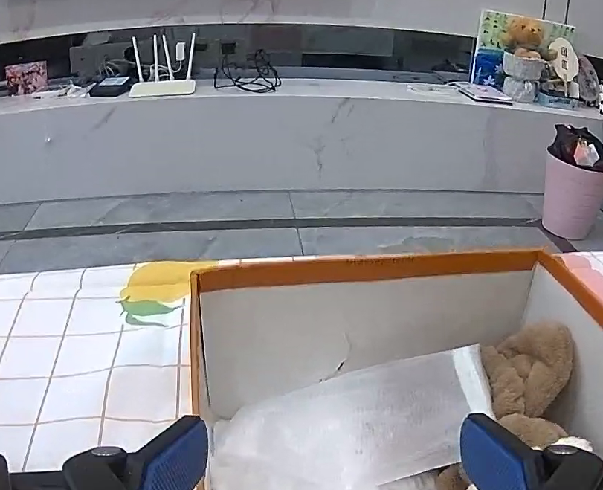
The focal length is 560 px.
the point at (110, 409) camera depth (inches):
13.3
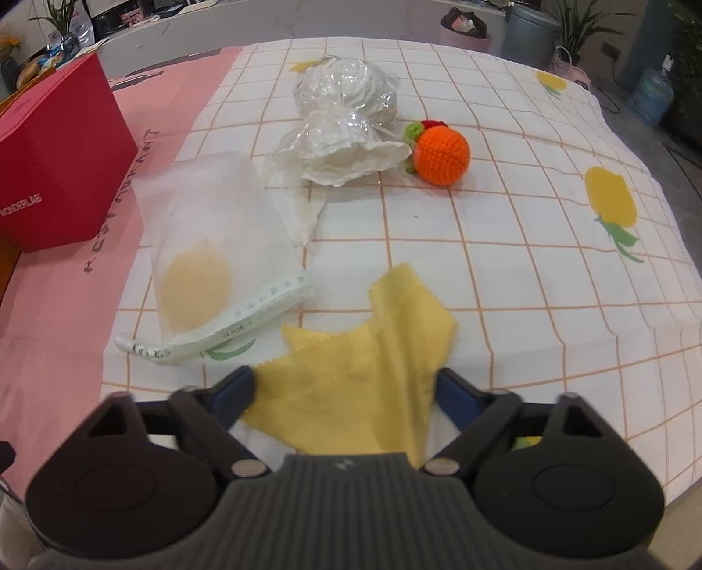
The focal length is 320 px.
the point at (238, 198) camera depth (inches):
8.1
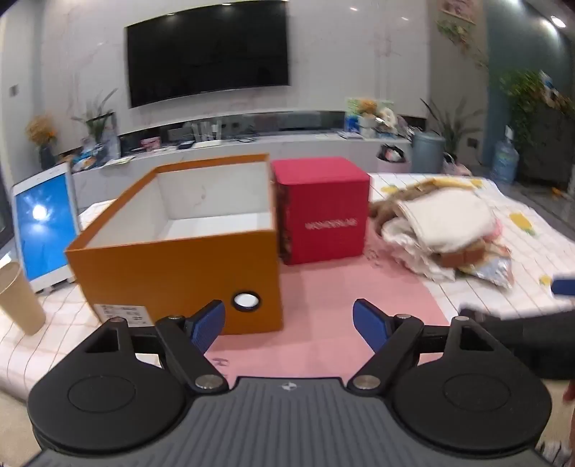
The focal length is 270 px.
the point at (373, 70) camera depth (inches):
65.4
